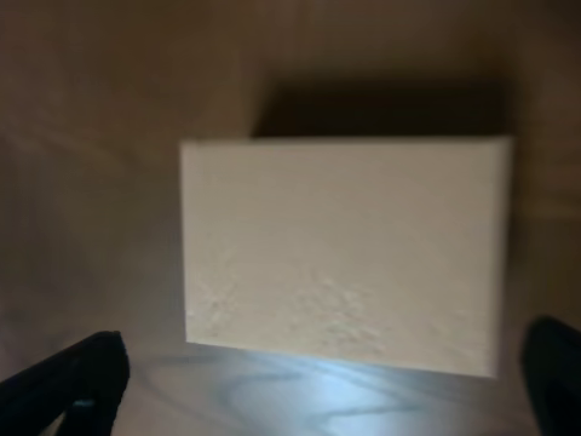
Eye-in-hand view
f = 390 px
**Question:** From where this photo was taken, how far away is point (39, 254)? Measure in cm. A rough figure will do. Use a full sentence.
**Answer:** Measured from the camera, point (39, 254) is 45 centimeters away.

**Question:** From where this photo was taken, how far away is point (495, 265)? Measure in cm. A rough figure will do. Use a full sentence.
**Answer:** Measured from the camera, point (495, 265) is 22 centimeters away.

**Question:** From where this photo was taken, how far away is point (494, 90)? Measure in cm. A rough figure will do. Use a full sentence.
**Answer:** Measured from the camera, point (494, 90) is 30 centimeters away.

